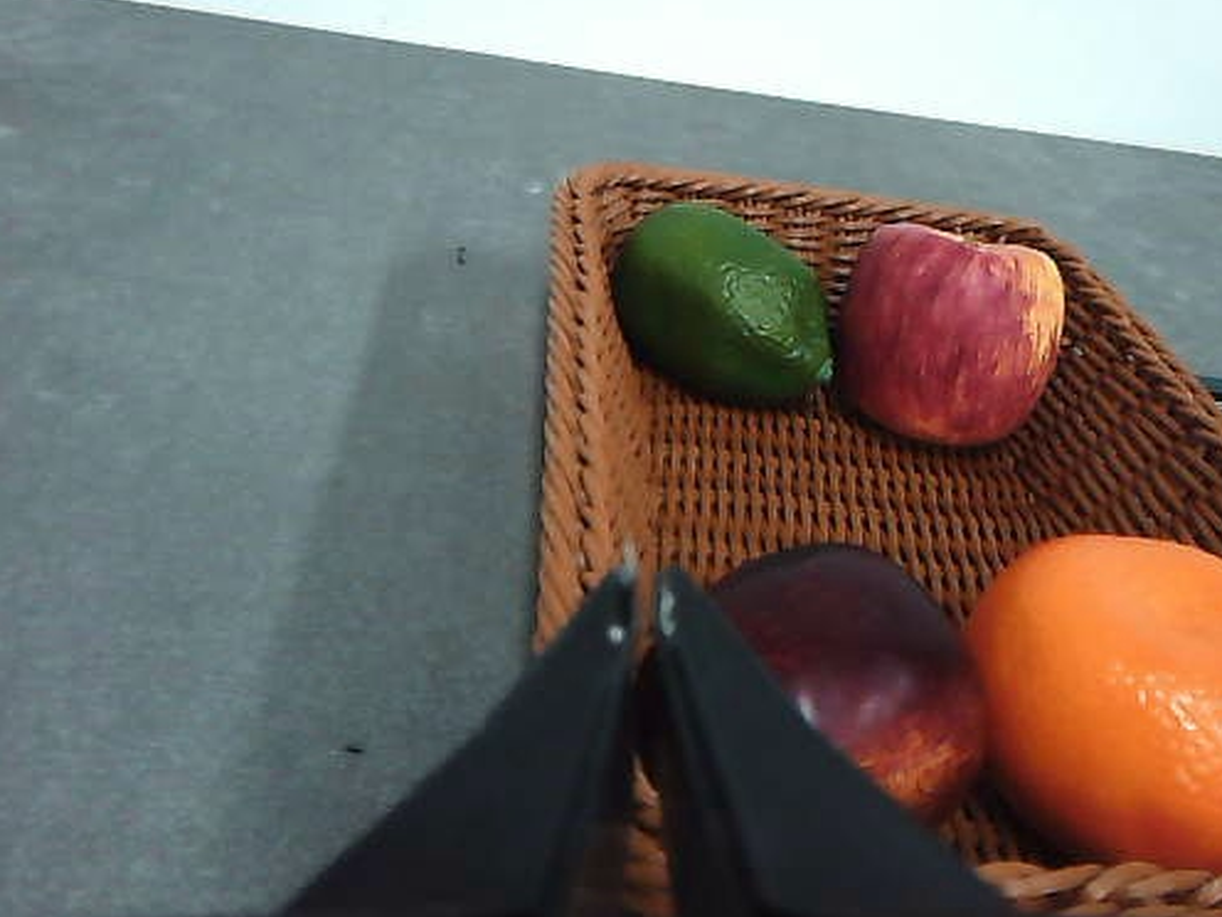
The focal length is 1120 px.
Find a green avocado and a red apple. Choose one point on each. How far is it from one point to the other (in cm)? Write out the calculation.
Green avocado: at (723, 304), depth ≈ 35.7 cm
Red apple: at (954, 331), depth ≈ 34.3 cm
Offset across the image ≈ 7.1 cm
Depth offset = 35.7 - 34.3 = 1.4 cm
Straight-line distance = sqrt(offset across the image^2 + depth offset^2) = sqrt(7.1^2 + 1.4^2) = 7.2 cm
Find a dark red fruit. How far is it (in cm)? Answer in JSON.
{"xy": [861, 661], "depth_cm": 20.8}
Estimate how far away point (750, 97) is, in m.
0.732
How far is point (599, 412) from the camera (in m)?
0.270
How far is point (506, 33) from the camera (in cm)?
70.2
